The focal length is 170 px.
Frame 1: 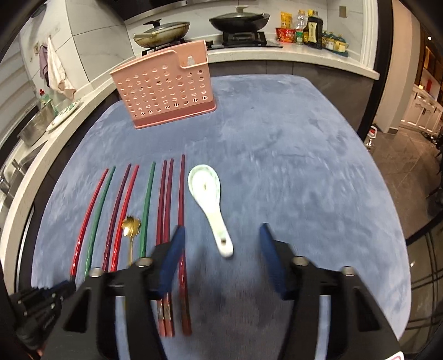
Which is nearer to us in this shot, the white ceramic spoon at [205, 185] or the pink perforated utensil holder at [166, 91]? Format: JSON {"answer": "white ceramic spoon"}
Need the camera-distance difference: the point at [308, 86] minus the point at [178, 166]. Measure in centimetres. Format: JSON {"answer_cm": 13.2}
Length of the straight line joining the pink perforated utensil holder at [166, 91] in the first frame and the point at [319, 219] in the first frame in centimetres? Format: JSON {"answer_cm": 32.1}
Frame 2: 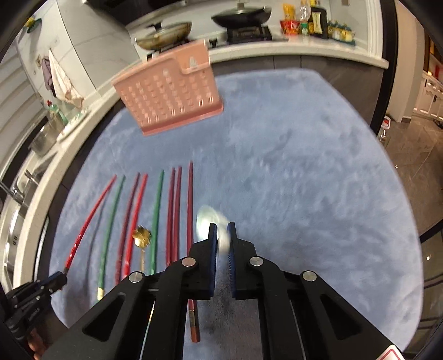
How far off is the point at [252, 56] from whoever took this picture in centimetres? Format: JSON {"answer_cm": 52.1}
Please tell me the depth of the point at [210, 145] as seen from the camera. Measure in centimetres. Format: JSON {"answer_cm": 27.1}
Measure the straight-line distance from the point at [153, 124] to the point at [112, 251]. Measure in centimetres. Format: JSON {"answer_cm": 25.6}
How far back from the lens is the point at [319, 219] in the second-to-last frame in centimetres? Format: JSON {"answer_cm": 17.4}
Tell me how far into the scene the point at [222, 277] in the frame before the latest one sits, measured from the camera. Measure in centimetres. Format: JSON {"answer_cm": 15.4}
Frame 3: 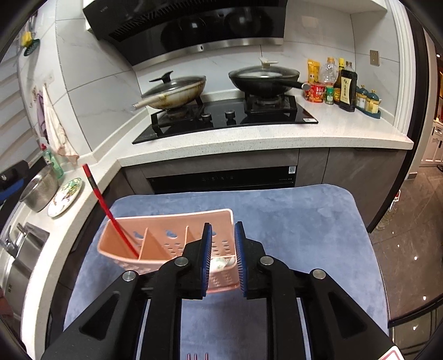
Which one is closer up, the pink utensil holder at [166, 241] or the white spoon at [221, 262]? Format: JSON {"answer": "white spoon"}
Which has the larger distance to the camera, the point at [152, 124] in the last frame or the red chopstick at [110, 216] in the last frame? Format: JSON {"answer": "point at [152, 124] in the last frame"}
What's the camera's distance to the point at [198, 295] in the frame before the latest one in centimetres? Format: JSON {"answer_cm": 6.6}
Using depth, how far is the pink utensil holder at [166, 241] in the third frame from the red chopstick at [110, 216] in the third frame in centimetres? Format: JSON {"answer_cm": 9.3}
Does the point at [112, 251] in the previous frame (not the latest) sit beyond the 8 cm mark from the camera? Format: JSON {"answer": true}
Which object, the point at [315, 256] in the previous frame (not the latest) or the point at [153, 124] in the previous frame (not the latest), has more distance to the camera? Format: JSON {"answer": "point at [153, 124] in the previous frame (not the latest)"}
